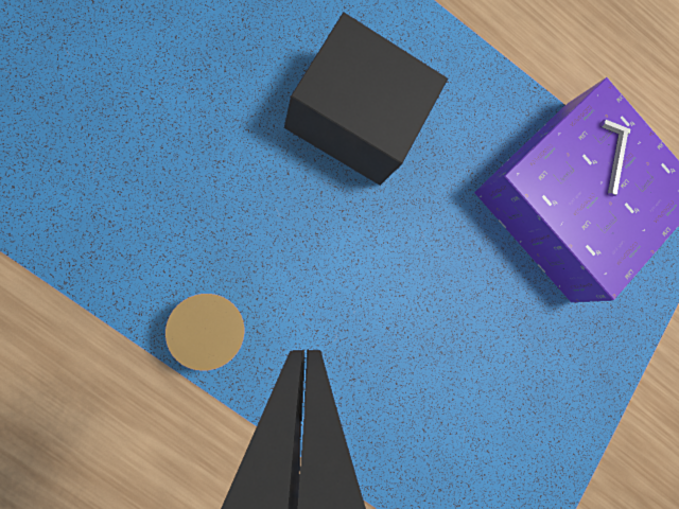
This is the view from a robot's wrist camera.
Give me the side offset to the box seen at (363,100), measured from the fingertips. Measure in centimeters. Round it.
right: 3
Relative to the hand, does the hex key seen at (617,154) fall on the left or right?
right
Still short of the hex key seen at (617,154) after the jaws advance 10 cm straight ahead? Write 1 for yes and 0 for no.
1
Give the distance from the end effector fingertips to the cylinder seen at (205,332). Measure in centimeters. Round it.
20
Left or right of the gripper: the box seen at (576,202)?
right
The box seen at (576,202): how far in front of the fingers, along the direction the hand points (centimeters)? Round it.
22
